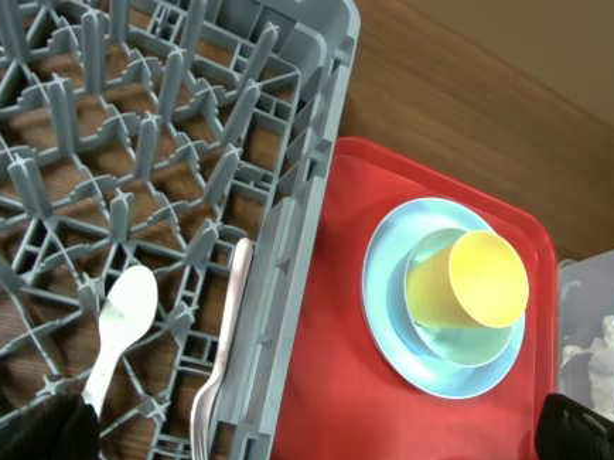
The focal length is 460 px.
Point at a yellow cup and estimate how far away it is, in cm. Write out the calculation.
Location: (466, 285)
Edges: (406, 279), (526, 279)
Span in pixels = 526 - 406 = 120 px
Actual span ~ 9.3 cm
Distance from the camera = focal length * actual span / span in pixels = 460 * 9.3 / 120 = 35.6 cm
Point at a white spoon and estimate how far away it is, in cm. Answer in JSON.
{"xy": [129, 306], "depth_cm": 29.1}
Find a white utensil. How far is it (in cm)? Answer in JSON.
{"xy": [201, 408], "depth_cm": 31.3}
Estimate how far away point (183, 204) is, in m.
0.338
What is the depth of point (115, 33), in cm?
35.5
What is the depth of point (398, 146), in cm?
46.7
